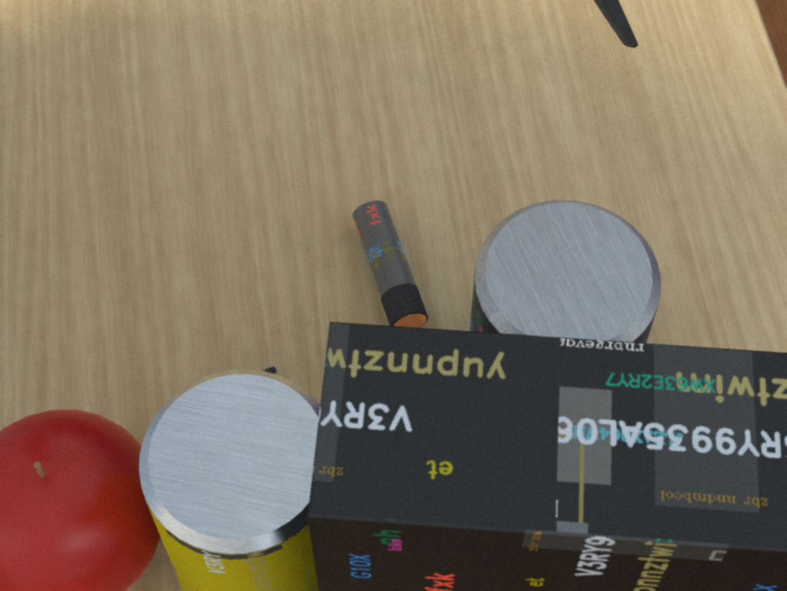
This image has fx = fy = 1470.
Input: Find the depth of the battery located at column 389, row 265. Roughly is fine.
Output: 688 mm
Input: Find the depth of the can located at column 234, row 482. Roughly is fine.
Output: 536 mm
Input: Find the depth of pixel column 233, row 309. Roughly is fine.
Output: 697 mm
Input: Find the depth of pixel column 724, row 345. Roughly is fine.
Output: 687 mm
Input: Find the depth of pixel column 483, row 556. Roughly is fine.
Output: 439 mm
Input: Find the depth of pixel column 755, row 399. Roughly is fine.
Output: 439 mm
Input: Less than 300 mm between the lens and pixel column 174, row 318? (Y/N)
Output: N
